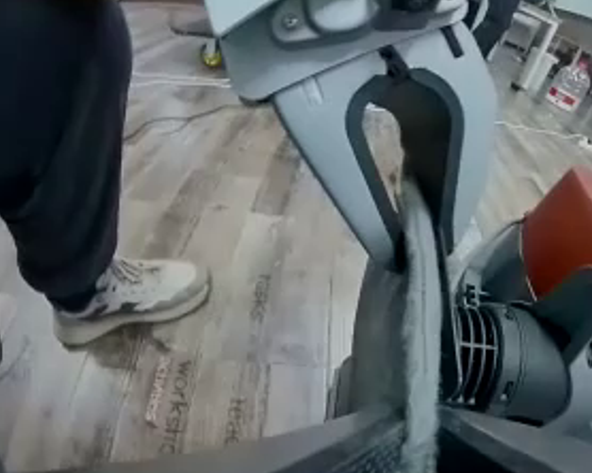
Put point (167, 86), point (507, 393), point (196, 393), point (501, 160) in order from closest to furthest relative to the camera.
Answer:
point (507, 393)
point (196, 393)
point (501, 160)
point (167, 86)

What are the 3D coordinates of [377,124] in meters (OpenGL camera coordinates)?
(0.287, 0.425, -1.165)

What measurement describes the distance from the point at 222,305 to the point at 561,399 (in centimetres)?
52.9

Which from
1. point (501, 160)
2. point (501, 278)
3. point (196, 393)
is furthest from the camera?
point (501, 160)

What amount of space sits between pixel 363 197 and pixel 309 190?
68.9 centimetres

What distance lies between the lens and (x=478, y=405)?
113mm

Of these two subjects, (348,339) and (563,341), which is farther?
(348,339)

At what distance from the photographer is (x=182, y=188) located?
0.79 metres

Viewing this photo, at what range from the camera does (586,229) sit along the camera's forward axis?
12.6 centimetres

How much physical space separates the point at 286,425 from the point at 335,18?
46.5cm

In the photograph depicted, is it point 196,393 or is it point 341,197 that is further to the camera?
point 196,393

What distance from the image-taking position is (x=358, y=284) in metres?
0.61

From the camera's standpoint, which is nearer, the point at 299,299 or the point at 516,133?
the point at 299,299

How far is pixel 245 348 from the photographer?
20.19 inches

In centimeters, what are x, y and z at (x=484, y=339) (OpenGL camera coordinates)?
(8.0, -4.7, -12.0)

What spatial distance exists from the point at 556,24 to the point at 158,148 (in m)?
3.14

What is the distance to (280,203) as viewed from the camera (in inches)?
30.49

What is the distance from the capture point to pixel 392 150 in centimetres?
103.0

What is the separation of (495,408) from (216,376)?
17.41 inches

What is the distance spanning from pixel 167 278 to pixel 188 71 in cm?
114.8

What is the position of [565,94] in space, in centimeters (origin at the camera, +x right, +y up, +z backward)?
(163.0, 98.1, -149.2)

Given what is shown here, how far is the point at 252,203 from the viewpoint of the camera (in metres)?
0.77

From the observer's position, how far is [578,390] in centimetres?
9.8
